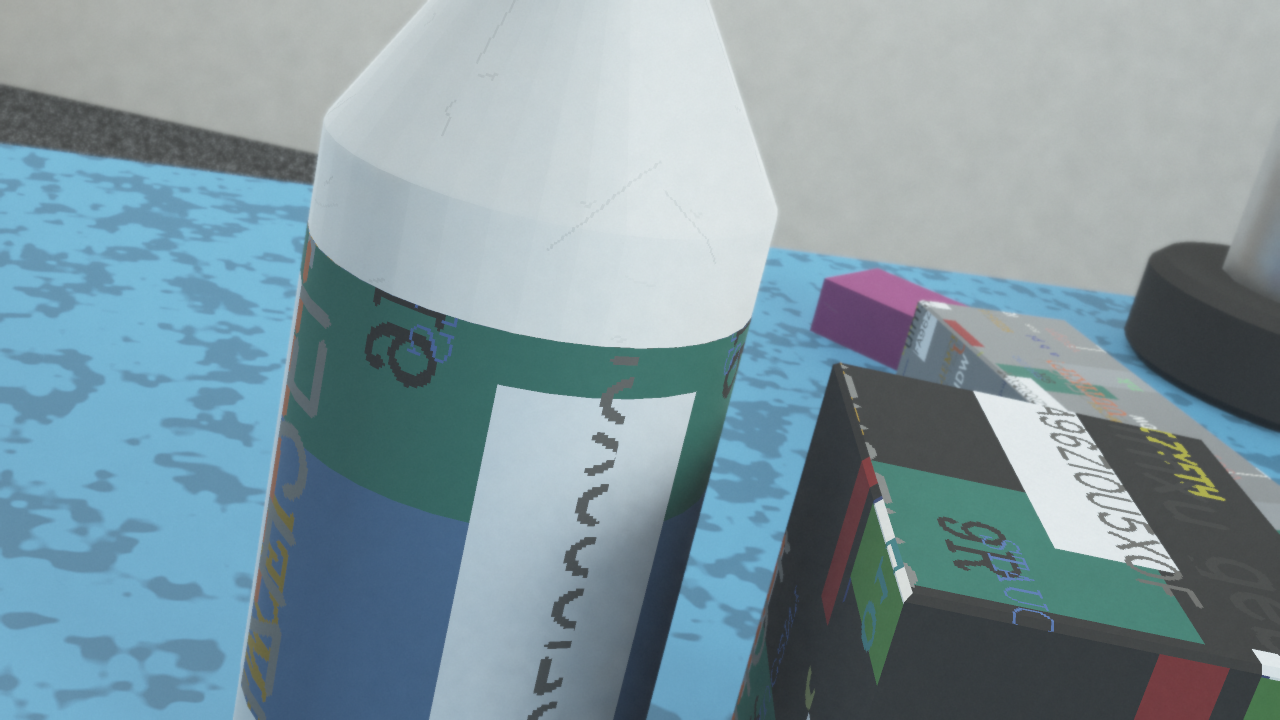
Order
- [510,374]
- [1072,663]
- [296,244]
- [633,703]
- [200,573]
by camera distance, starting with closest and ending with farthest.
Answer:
1. [1072,663]
2. [510,374]
3. [633,703]
4. [200,573]
5. [296,244]

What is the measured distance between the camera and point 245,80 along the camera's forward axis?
3144 mm

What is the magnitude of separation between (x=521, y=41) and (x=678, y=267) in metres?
0.032

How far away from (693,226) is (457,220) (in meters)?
0.028

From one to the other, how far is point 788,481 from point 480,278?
0.202 metres

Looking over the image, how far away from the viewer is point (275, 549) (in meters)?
0.206

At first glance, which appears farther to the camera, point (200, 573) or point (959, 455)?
point (200, 573)

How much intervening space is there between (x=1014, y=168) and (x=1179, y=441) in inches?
120.03

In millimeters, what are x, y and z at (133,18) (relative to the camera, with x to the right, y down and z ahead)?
(-1025, -691, 3106)

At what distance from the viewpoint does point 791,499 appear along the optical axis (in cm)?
35.8

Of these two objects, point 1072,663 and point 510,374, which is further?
point 510,374

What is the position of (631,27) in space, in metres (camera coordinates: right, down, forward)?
(-0.001, -0.039, 0.181)

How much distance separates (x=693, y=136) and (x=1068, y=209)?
314.7cm

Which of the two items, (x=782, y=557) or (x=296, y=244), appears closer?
(x=782, y=557)

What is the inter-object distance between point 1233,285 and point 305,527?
397 millimetres

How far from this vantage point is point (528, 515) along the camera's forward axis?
18.8cm

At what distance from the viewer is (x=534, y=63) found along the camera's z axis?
178mm

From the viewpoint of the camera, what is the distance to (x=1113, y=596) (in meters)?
0.169

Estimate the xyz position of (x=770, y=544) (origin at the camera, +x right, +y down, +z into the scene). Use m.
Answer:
(0.028, 0.040, 0.334)

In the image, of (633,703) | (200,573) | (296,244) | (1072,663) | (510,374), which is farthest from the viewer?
(296,244)

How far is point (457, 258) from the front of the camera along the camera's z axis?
177 mm

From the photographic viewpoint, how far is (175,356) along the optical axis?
0.357 meters

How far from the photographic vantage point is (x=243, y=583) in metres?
0.273
